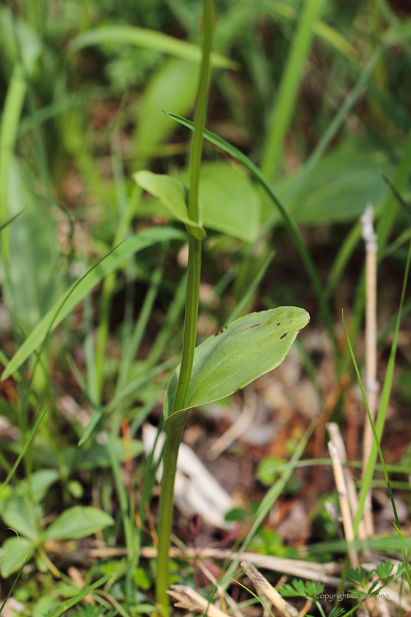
Is the grass blade located at (147, 43) or is the dry brown twig located at (343, 503) the farther one from the camera?

The grass blade.

How wide does the hand have to open to take the white stick on ground located at (370, 347)? No need to be exact.

Roughly 4 mm.

How long is the lance-shaped leaf located at (237, 356) from one end to the other? No need to be exact.

Roughly 55 mm.

I'd like to know the width of the green plant stem located at (167, 511). No need to be exact.

Roughly 5 mm.

How far does the lance-shaped leaf located at (237, 356) lie from the point of view of this shot? No need to be exact.

Roughly 196 mm.

